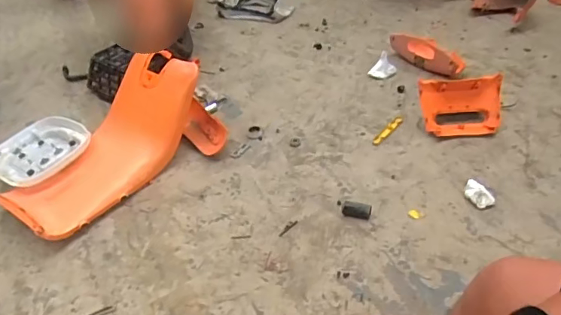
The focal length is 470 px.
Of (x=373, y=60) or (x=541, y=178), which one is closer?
(x=541, y=178)

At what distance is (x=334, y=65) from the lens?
1754 mm

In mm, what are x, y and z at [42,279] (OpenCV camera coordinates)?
(-573, 295, 1161)

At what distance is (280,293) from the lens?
1062 mm

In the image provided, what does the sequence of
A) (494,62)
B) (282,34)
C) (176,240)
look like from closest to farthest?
(176,240) < (494,62) < (282,34)

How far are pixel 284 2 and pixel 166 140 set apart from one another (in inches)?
39.89

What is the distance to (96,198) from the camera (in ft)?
4.30

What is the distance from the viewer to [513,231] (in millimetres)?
1085

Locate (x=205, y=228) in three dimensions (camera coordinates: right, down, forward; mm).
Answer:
(-194, 187, 1236)

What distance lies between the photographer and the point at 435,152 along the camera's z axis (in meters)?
1.32

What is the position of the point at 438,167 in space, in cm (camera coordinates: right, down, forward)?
(43.6, 2.7, 127.5)

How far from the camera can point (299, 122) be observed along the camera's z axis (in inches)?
59.28

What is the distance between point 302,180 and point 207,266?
353 millimetres

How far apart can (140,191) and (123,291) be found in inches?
13.25

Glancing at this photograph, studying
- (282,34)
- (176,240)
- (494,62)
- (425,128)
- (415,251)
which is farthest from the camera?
(282,34)

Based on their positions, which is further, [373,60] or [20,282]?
[373,60]

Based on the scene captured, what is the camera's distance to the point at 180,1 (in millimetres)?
1602

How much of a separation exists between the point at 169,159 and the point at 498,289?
44.48 inches

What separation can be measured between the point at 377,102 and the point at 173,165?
0.69m

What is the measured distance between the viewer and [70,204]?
1.28 m

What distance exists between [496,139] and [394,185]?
1.183ft

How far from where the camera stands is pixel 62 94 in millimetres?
1802
